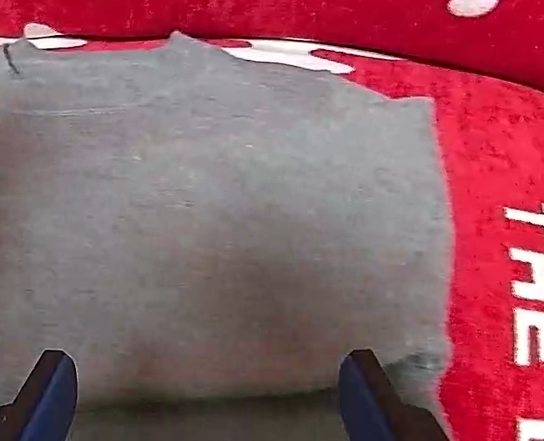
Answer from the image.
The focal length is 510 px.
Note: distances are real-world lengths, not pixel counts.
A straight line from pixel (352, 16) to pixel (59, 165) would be 20.5 centimeters long.
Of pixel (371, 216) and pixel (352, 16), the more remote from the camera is pixel (352, 16).
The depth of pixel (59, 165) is 24.0 centimeters.
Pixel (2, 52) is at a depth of 31.4 centimeters.
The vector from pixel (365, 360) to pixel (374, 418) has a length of 1.8 centimeters.
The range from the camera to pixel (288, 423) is 16.1 centimeters.
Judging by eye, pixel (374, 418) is 9.4 centimeters from the camera.
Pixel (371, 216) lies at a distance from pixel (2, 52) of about 27.6 centimeters.
